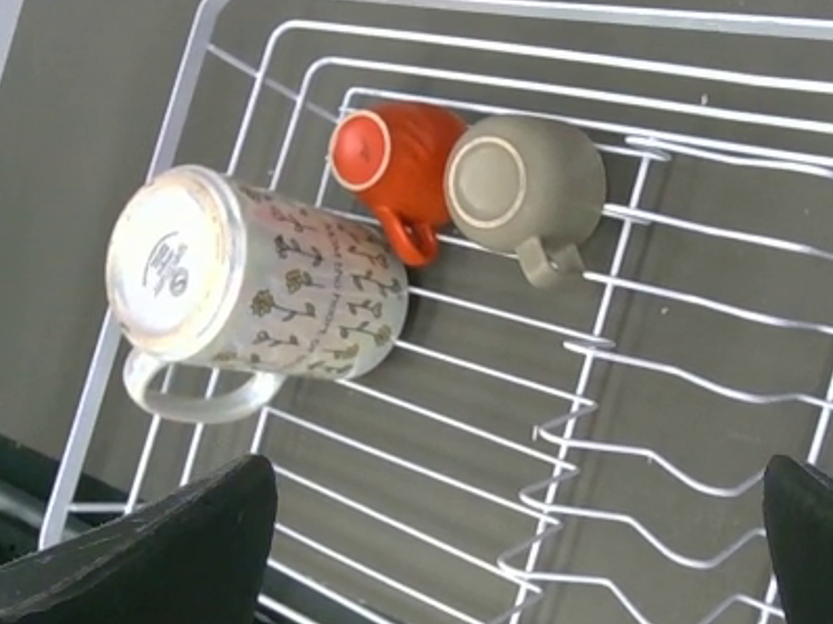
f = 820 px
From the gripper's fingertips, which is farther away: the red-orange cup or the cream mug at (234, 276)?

The red-orange cup

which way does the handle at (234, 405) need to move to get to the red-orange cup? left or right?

Right

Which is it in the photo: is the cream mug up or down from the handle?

Up

